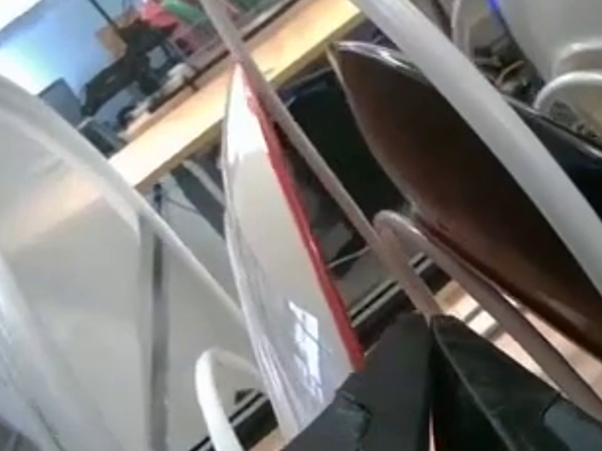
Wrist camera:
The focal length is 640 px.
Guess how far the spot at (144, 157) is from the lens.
about 1.940 meters

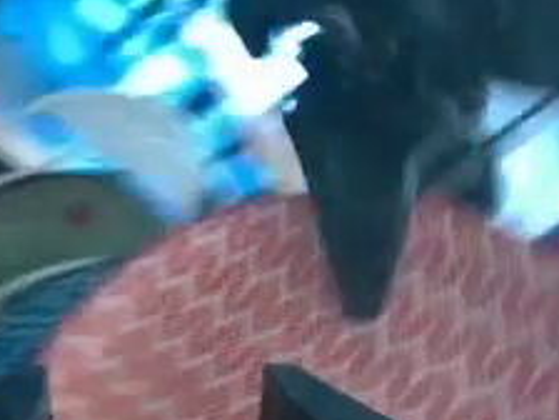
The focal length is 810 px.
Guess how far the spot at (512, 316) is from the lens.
about 0.319 meters

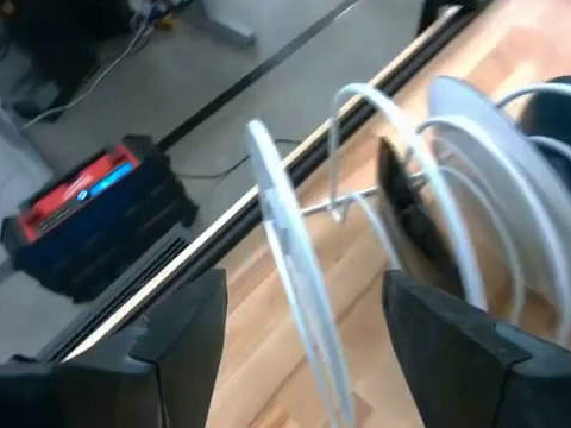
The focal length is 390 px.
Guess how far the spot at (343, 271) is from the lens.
about 0.391 meters

